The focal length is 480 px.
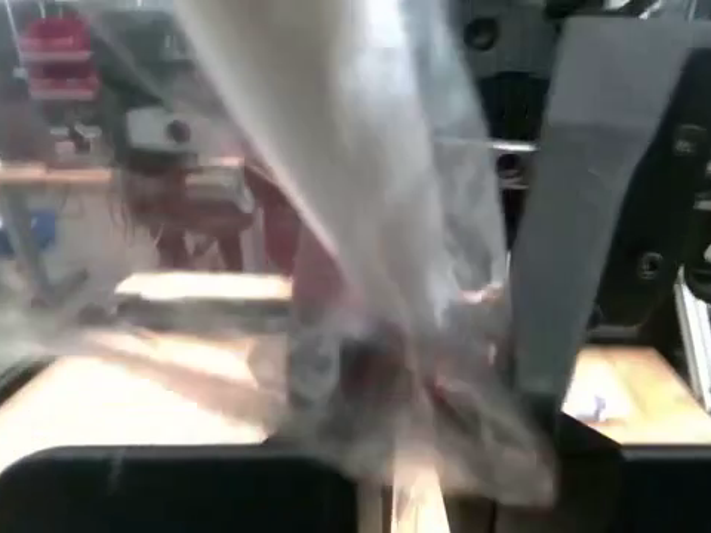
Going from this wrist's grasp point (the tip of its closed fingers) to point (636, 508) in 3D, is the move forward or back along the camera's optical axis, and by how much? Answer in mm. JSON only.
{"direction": "back", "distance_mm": 74}

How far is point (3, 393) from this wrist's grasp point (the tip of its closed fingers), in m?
0.563

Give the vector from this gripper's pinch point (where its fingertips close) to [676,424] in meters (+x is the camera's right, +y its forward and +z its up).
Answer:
(0.300, 0.345, -0.134)

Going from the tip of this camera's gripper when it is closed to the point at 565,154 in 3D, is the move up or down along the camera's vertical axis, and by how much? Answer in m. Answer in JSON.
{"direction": "up", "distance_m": 0.038}

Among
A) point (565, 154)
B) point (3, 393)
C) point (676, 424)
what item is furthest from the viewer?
point (3, 393)

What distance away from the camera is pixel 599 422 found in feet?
1.506

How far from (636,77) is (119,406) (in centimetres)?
54.3

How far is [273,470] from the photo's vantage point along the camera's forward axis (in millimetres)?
35

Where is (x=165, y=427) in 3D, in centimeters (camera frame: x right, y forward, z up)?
(-18.6, 47.0, -15.7)

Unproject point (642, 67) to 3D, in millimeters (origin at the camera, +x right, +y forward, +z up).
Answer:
(49, 80, 34)

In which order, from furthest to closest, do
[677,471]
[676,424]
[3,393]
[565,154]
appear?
[3,393]
[676,424]
[565,154]
[677,471]

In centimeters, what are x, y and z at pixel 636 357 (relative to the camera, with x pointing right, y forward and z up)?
(33.5, 56.0, -10.9)

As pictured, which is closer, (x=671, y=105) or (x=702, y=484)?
(x=702, y=484)

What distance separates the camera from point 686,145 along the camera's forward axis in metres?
0.088

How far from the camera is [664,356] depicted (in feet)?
1.846

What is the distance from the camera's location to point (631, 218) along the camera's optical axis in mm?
97

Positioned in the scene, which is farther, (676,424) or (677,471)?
(676,424)

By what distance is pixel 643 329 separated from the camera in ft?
1.892

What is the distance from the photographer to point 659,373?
0.528 m

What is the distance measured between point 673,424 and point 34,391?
664 mm

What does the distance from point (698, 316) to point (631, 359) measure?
8.7 cm

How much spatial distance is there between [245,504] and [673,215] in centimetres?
9.8

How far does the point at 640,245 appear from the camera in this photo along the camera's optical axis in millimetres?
99

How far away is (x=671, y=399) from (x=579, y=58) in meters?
0.532

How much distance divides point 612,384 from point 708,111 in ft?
1.658

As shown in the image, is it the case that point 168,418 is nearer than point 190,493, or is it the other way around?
point 190,493

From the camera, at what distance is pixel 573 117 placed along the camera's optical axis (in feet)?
0.258
